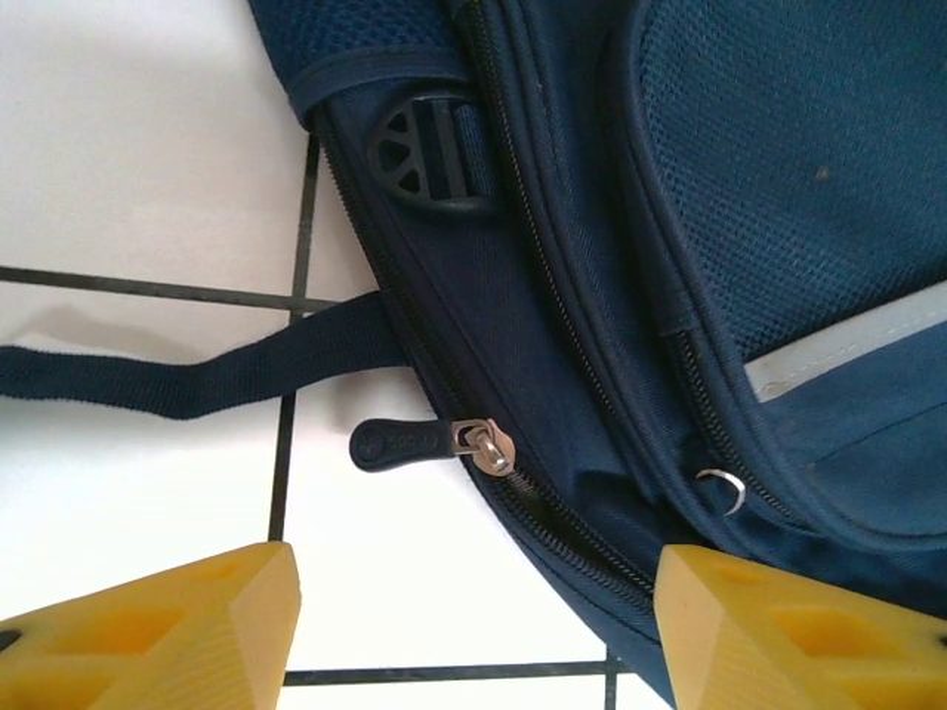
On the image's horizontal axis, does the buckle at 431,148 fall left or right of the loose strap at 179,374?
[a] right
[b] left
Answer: [a]
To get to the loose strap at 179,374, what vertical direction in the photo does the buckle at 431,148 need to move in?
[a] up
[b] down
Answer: [b]
